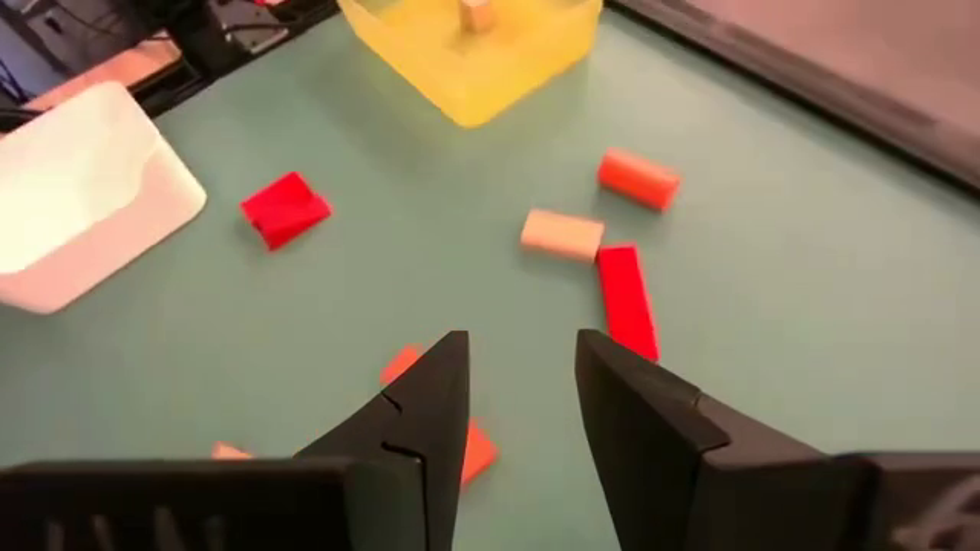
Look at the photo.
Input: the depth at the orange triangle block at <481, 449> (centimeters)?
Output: 32.4 cm
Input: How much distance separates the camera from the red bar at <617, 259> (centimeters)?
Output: 37.6 cm
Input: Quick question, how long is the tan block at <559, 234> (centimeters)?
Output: 6.2 cm
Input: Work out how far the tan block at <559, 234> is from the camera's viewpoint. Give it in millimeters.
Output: 395 mm
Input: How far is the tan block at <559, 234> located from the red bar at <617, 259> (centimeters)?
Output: 4.9 cm
